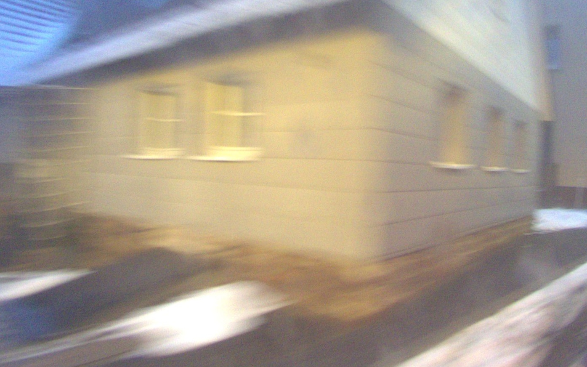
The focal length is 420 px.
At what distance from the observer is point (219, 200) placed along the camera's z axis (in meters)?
4.92

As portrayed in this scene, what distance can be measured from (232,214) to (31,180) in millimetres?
3842

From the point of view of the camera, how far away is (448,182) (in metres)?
4.83

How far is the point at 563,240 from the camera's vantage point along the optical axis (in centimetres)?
755

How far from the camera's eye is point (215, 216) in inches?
195

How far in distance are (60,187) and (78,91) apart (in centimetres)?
154

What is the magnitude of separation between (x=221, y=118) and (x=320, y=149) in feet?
5.86

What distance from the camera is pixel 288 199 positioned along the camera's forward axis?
4.18 meters

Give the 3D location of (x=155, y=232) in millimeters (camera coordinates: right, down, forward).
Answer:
(-1852, 628, 5853)

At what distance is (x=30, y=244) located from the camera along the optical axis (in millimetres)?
6873

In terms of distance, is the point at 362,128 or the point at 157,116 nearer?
the point at 362,128

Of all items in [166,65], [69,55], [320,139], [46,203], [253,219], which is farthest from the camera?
[69,55]

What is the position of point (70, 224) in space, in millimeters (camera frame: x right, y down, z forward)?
(-3639, 629, 7164)

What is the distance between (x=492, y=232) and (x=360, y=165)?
3917mm

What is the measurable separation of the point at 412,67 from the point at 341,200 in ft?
4.71

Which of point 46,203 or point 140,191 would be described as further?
point 46,203

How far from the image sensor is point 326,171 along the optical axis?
3880 millimetres

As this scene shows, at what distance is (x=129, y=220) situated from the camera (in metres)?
6.34

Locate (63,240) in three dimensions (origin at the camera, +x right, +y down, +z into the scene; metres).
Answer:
(-3.56, 0.85, 6.82)

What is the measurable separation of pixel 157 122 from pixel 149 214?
51.1 inches

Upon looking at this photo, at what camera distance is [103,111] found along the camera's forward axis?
22.4 feet

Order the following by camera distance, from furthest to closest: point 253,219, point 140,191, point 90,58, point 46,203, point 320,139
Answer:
point 46,203 > point 90,58 > point 140,191 > point 253,219 > point 320,139

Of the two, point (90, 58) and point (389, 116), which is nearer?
point (389, 116)
